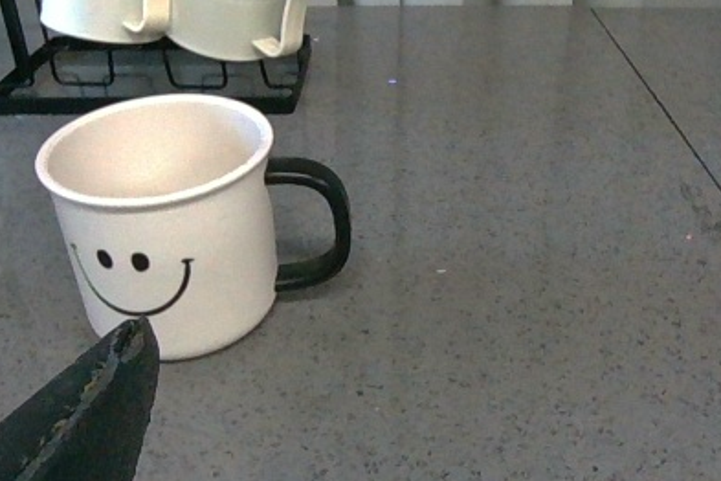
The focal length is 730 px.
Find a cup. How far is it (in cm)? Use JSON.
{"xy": [156, 178], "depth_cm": 34.8}
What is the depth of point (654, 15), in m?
0.70
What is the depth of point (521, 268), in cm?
36.3
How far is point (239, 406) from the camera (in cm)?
29.1
